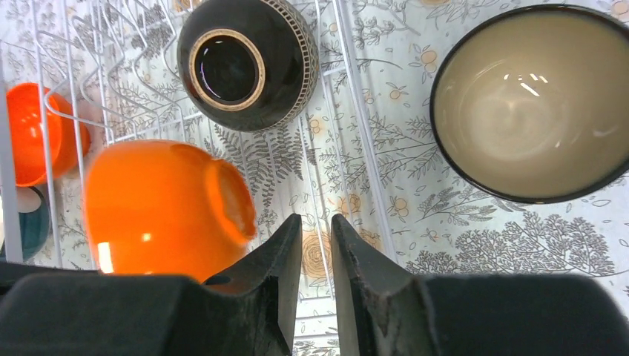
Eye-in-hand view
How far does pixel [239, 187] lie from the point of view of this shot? 19.8 centimetres
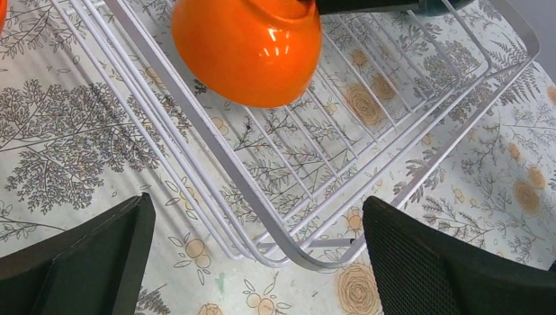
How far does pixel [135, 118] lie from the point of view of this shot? 26.1 centimetres
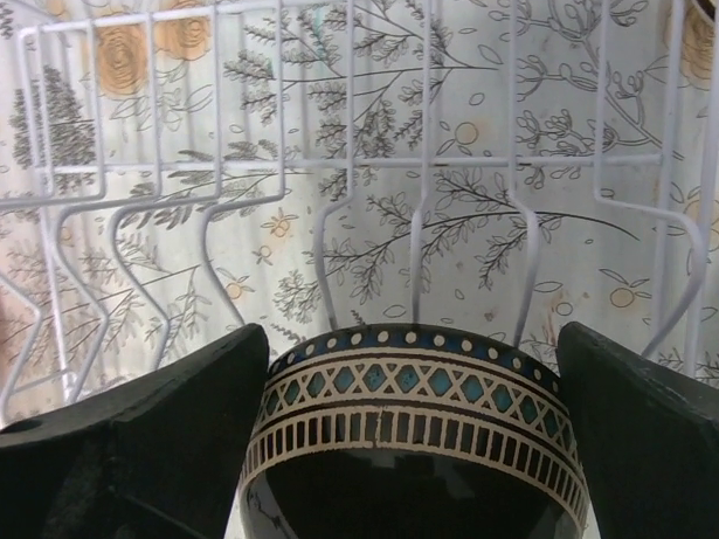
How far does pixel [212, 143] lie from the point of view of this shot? 24.6 centimetres
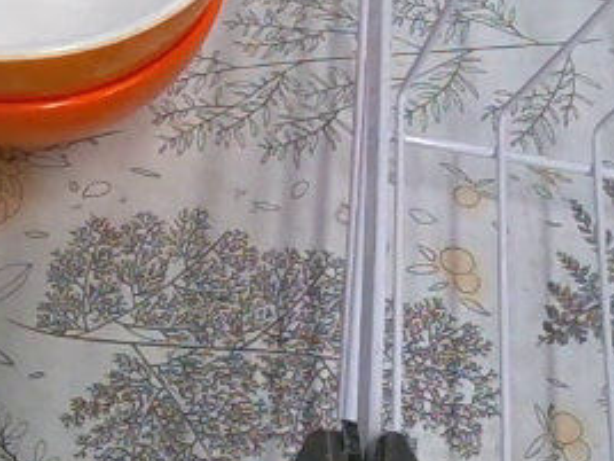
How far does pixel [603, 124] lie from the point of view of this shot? 33.5 centimetres
